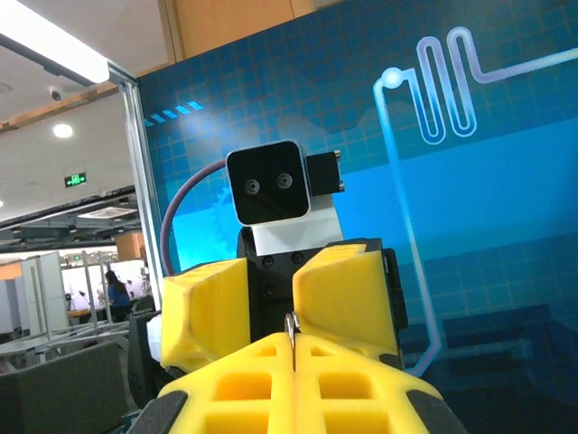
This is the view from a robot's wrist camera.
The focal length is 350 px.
The distance from the camera to the spot at pixel (108, 160) minus the distance to the spot at pixel (334, 52) comes out to 3.04 m.
Of the pair the spot at pixel (193, 293) and the spot at pixel (39, 243), the one farther out is the spot at pixel (39, 243).
The camera depth at the spot at pixel (428, 54) is 0.65 m.
By my estimate, the spot at pixel (58, 258) is 4.26 m from the camera.
The depth of the spot at pixel (60, 202) is 4.26 m.
